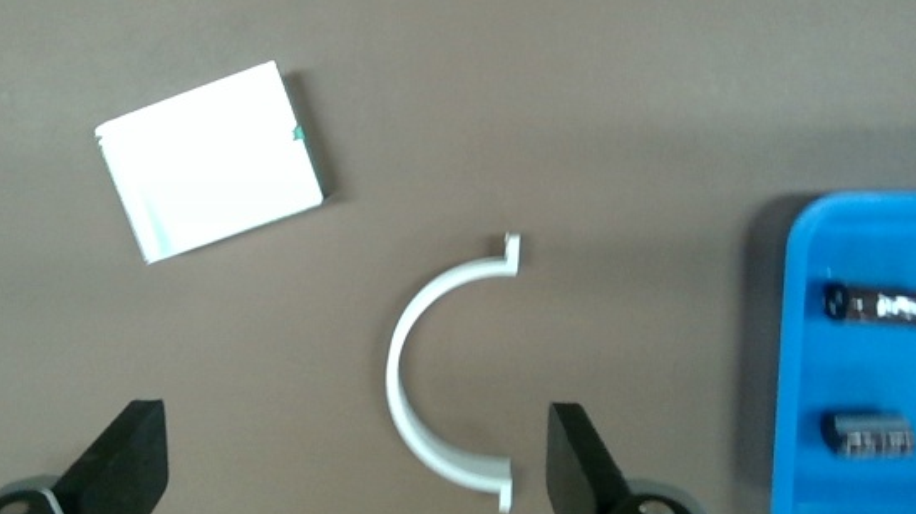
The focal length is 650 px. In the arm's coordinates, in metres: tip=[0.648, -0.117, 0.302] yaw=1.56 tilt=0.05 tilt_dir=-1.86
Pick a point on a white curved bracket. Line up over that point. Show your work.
White curved bracket: at (486, 474)
Where the gripper would land: (403, 246)
Gap right in the picture ≈ 0.059 m
Gap up in the picture ≈ -0.164 m
Picture right, in the arm's axes = (cos(yaw), sin(yaw)) = (cos(1.56), sin(1.56)) = (0.011, 1.000)
Picture up, in the arm's axes = (-sin(yaw), cos(yaw)) = (-1.000, 0.011)
Move = gap right * picture right + gap up * picture up = 0.059 * (0.011, 1.000) + (-0.164) * (-1.000, 0.011) = (0.165, 0.057) m
Target = tip + move = (0.648, -0.117) + (0.165, 0.057) = (0.813, -0.060) m
Length of the move = sqrt(0.165^2 + 0.057^2) = 0.175 m
Lined up before moving (within 0.02 m)? 0.175 >= 0.02, so no
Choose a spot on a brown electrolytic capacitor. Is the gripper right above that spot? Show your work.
Brown electrolytic capacitor: at (854, 303)
Where the gripper would land: (403, 246)
Gap right in the picture ≈ 0.304 m
Gap up in the picture ≈ -0.037 m
Picture right, in the arm's axes = (cos(yaw), sin(yaw)) = (cos(1.56), sin(1.56)) = (0.011, 1.000)
Picture up, in the arm's axes = (-sin(yaw), cos(yaw)) = (-1.000, 0.011)
Move = gap right * picture right + gap up * picture up = 0.304 * (0.011, 1.000) + (-0.037) * (-1.000, 0.011) = (0.040, 0.304) m
Target = tip + move = (0.648, -0.117) + (0.040, 0.304) = (0.688, 0.187) m
Length of the move = sqrt(0.040^2 + 0.304^2) = 0.307 m
Lined up (within 0.02 m)? 0.307 >= 0.02, so no
